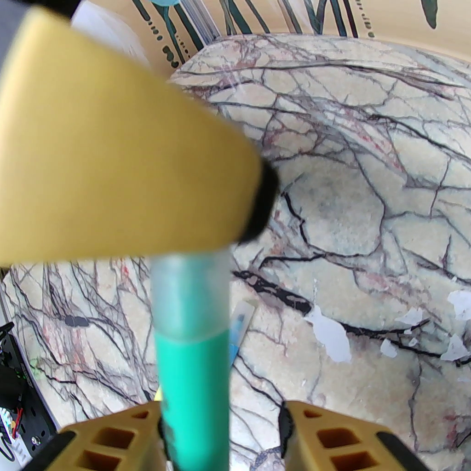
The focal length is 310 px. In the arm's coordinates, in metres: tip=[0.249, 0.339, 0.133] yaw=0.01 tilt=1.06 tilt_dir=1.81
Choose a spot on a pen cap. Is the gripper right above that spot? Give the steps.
Pen cap: at (191, 295)
Where the gripper would land: (234, 392)
Offset right in the image: about 0.014 m, after correcting for the viewing angle (in raw pixels, the point is left of the landing spot)
Offset up in the image: about 0.014 m
Image right, in the arm's axes = (cos(yaw), sin(yaw)) = (cos(0.01), sin(0.01)) = (1.000, 0.010)
Image up, in the arm's axes = (-sin(yaw), cos(yaw)) = (-0.010, 1.000)
Move = offset right * image right + offset up * image up = 0.014 * (1.000, 0.010) + 0.014 * (-0.010, 1.000) = (0.014, 0.014) m
Target = tip + move = (0.249, 0.339) + (0.014, 0.014) = (0.263, 0.353) m
Length of the move = sqrt(0.014^2 + 0.014^2) = 0.01980 m
Lined up (within 0.02 m)? 0.01980 < 0.02, so yes
